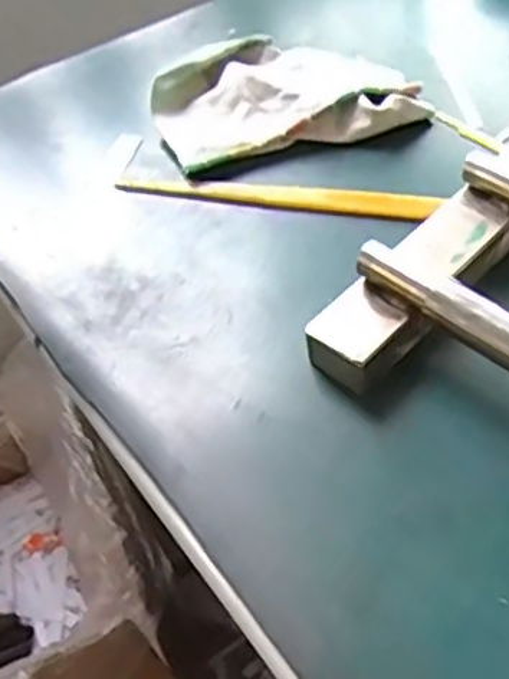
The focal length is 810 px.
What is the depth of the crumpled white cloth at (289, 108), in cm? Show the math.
Opposite edges: (159, 134), (419, 83)
True span ≈ 18.1 cm
Span in pixels = √((419 - 159)² + (134 - 83)²) = 265 px
Distance = focal length · true span / span in pixels = 810 · 18.1 / 265 = 55.3 cm
